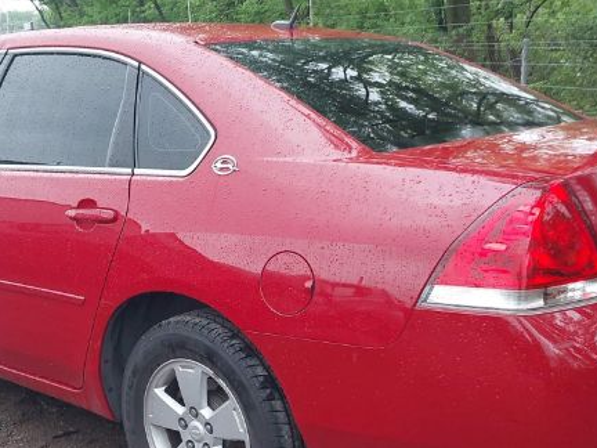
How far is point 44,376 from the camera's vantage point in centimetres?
359

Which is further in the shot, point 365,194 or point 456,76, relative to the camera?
point 456,76

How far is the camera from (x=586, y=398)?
2335 mm

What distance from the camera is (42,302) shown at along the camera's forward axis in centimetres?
345

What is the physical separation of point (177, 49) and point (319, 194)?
0.98 m

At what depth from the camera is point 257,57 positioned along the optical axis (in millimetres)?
3372

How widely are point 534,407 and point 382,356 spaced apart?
41 centimetres

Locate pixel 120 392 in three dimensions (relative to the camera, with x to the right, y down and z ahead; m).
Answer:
(-0.64, 0.61, 3.35)

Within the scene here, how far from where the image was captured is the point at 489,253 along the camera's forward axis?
7.87ft

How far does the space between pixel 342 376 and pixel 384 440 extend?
0.69 feet

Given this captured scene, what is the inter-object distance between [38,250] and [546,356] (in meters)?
1.92

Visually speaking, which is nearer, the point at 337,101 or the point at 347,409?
the point at 347,409

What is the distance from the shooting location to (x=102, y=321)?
128 inches

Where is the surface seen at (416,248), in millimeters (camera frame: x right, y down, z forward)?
(308, 65, 2490)

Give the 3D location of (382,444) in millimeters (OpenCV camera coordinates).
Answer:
(232, 611, 2595)

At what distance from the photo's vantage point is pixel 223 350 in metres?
2.86

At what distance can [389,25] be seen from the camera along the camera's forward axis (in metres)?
13.1

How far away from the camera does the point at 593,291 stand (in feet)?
7.97

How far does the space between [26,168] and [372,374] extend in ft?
5.62

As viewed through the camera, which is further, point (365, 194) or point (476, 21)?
point (476, 21)

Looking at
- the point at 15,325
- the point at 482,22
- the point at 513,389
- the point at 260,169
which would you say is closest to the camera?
the point at 513,389

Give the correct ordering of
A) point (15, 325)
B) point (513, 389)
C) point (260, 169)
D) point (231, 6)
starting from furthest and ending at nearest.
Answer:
point (231, 6), point (15, 325), point (260, 169), point (513, 389)

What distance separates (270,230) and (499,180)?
0.67m
